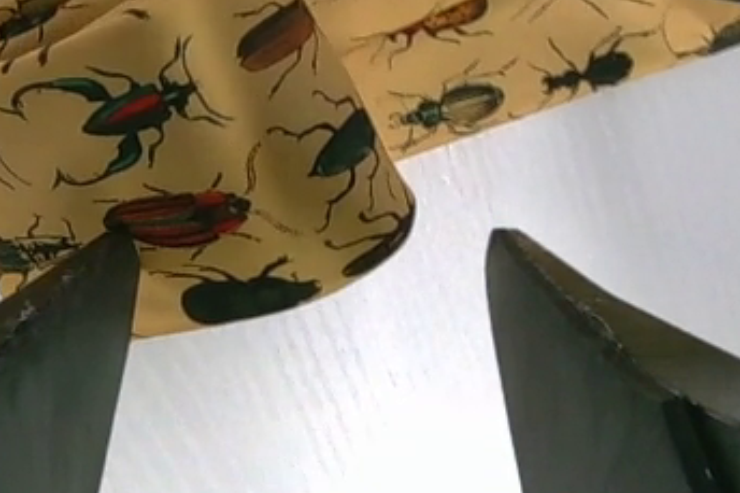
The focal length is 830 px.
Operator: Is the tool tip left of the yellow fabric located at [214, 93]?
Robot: no
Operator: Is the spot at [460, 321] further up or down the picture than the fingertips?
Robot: down
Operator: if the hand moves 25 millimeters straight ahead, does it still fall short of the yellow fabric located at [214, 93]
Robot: no
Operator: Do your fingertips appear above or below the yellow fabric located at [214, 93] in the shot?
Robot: below
